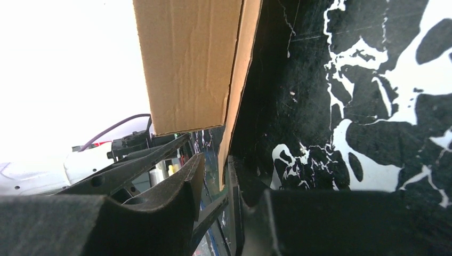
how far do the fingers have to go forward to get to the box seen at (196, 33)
4.9 cm
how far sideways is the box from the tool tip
Left by 0.9 cm
